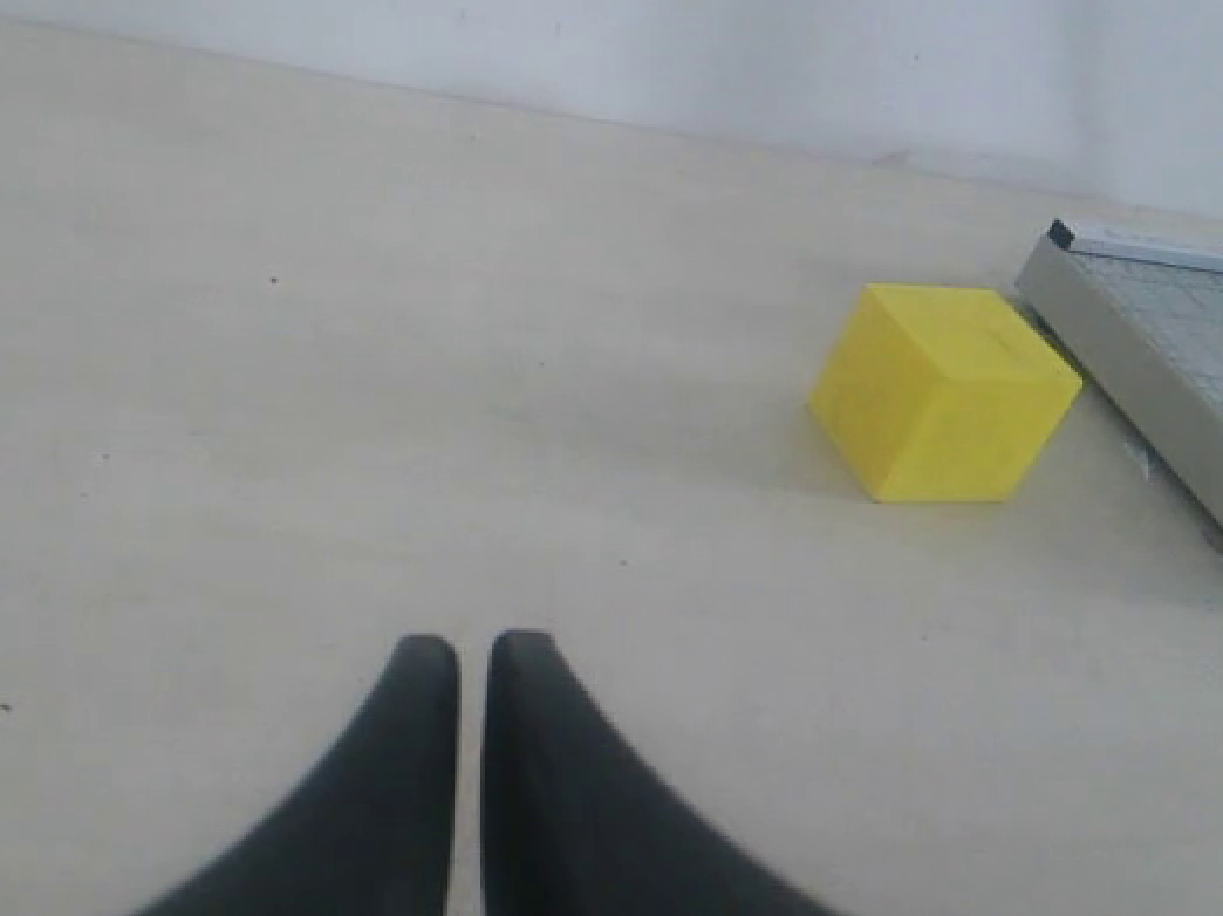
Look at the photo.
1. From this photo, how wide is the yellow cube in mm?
84
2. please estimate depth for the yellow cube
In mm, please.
412
